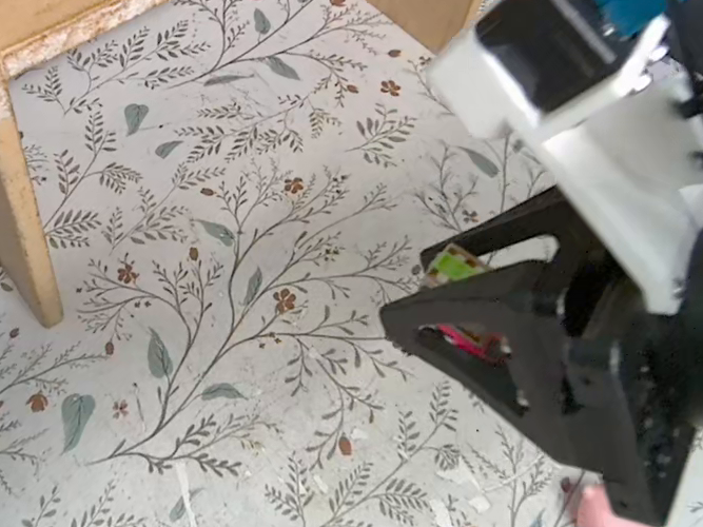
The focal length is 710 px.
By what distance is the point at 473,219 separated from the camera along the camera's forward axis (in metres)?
0.537

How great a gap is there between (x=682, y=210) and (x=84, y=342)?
33.2cm

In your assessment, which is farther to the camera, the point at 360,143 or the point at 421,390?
the point at 360,143

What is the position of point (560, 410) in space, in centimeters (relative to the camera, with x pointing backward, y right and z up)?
(-24.3, 6.0, -4.1)

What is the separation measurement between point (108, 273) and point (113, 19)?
0.677ft

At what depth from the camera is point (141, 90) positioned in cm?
53.6

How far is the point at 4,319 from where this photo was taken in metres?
0.421

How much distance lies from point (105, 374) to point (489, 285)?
0.263m

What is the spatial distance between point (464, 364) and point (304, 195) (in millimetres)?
261

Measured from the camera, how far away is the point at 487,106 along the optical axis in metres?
0.206

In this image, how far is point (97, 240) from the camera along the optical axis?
0.464 metres

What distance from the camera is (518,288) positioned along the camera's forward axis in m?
0.241

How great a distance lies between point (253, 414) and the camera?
431mm

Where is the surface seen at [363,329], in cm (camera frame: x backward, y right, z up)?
(-47.5, 0.3, -3.8)

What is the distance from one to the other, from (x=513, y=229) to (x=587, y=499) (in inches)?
8.27

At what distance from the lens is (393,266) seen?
505mm

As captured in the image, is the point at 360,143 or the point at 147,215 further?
the point at 360,143

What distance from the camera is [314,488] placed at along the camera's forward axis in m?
0.419

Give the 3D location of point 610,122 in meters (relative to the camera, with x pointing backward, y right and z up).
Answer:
(-0.215, 0.069, 0.038)

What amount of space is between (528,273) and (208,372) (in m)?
0.247
